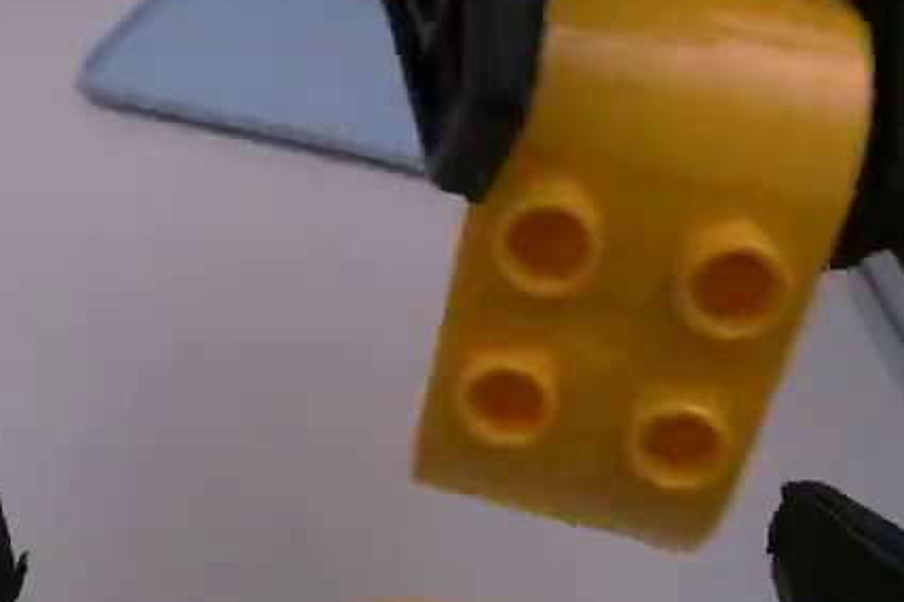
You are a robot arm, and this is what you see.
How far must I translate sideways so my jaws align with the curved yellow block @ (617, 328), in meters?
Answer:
Right: 0.019 m.
